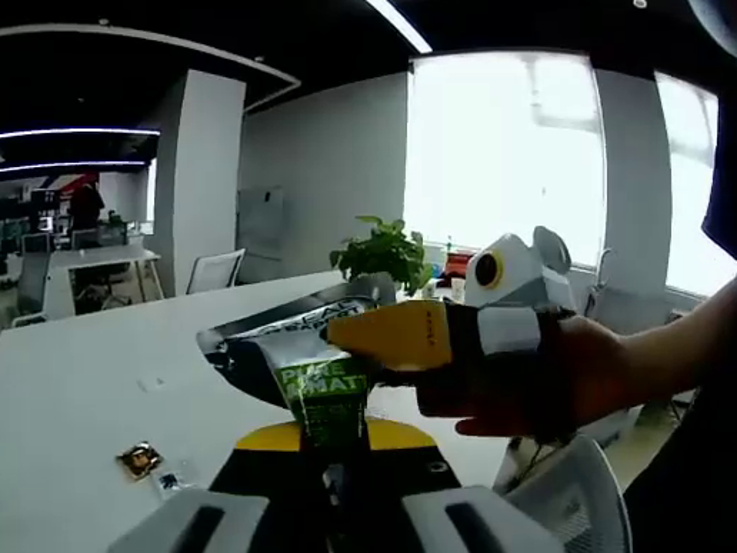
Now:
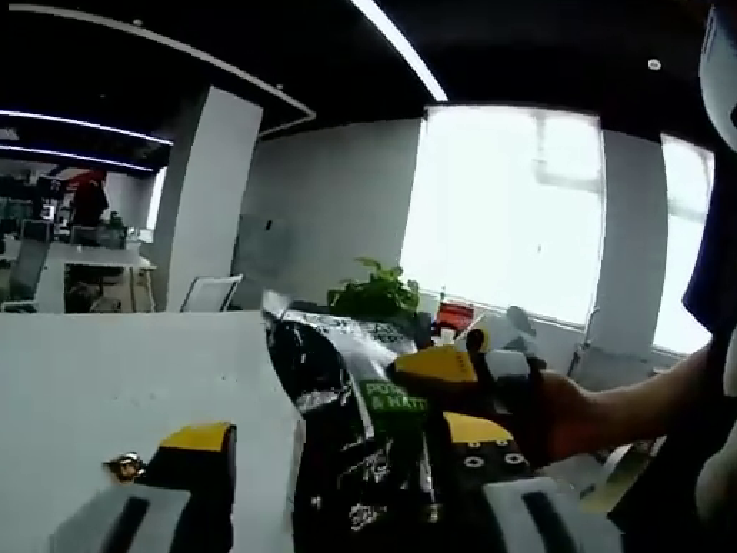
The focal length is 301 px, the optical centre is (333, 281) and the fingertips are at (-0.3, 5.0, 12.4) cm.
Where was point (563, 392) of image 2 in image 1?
[589, 339]
